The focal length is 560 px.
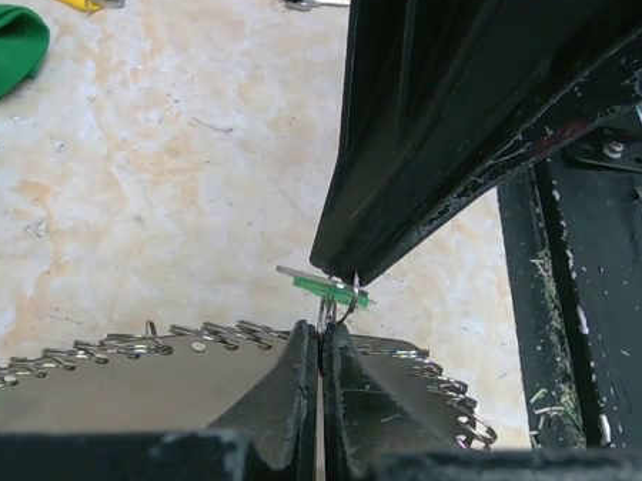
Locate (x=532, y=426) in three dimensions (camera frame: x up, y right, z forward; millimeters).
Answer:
(-101, 115, 298)

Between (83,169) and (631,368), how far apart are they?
0.33 meters

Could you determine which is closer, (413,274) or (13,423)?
(13,423)

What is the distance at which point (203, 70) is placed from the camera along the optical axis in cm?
38.5

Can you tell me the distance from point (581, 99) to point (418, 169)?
0.03m

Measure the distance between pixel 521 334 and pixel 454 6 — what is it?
253 millimetres

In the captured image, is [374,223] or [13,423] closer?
[374,223]

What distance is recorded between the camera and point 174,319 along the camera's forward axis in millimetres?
279

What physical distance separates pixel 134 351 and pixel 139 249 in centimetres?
5.9

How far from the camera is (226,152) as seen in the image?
13.67 inches

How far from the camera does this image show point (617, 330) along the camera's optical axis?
322 millimetres

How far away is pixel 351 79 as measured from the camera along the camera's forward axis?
5.55 inches

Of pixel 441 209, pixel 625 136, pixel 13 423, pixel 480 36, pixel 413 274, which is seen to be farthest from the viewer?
pixel 625 136

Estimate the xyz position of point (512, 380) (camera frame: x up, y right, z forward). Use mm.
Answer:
(-75, 102, 294)

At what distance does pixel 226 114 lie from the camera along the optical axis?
1.197 ft

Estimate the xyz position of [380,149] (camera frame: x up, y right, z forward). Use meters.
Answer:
(0.021, 0.013, 0.128)

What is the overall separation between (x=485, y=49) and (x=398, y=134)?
2.8 cm

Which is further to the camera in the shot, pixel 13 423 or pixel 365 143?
pixel 13 423

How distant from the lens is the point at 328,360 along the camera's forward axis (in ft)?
0.38

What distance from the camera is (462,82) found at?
103mm

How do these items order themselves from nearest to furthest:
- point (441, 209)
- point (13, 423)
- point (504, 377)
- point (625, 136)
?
point (441, 209) < point (13, 423) < point (504, 377) < point (625, 136)

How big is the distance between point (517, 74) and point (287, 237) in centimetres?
22.6

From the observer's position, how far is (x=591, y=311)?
32.7 cm
